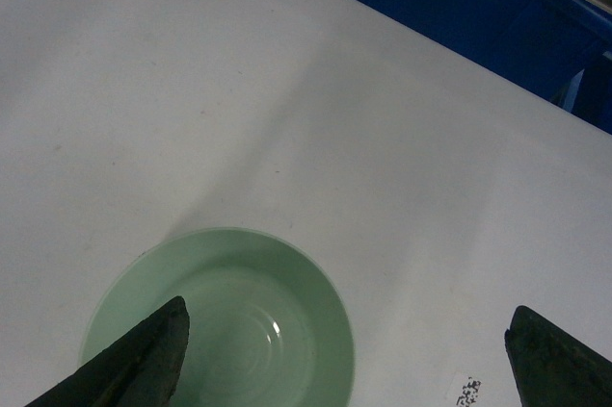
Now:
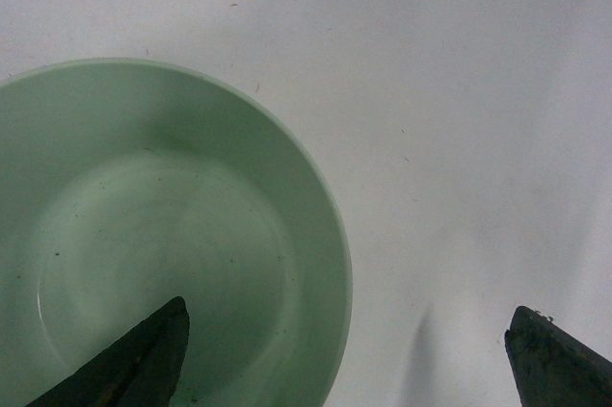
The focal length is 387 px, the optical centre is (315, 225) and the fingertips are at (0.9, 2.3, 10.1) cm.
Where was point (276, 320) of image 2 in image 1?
[301, 382]
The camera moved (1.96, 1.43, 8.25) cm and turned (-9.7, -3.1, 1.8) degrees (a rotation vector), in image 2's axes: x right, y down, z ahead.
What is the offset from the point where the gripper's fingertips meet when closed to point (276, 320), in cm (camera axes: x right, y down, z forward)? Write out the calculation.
Same point in image 1: (301, 382)
Lens distortion: small
With the camera's turn undone = (301, 382) rotated by (9.7, 3.1, -1.8) degrees = (326, 310)
Parallax in x = 326 - 276 = 50 px
Pixels from centre = 326 - 315 = 11 px
Depth = (focal length * move right - pixels from centre * move ahead) / parallax = (387 * 1.96 - 11 * 8.25) / 50 = (758.52 - 90.75) / 50 = 667.77 / 50 = 13.4 cm
Right of the camera = (x - centre x) * depth / focal length = (276 - 315) * 13.4 / 387 = -1.4 cm
Down from the camera = (y - centre y) * depth / focal length = (320 - 225) * 13.4 / 387 = 3.3 cm
From the fingertips = (right, down, depth) - fingertips = (-1.4, 3.3, 13.4) - (0.9, 2.3, 10.1) = (-2.3, 1.0, 3.3) cm
Between the fingers? no
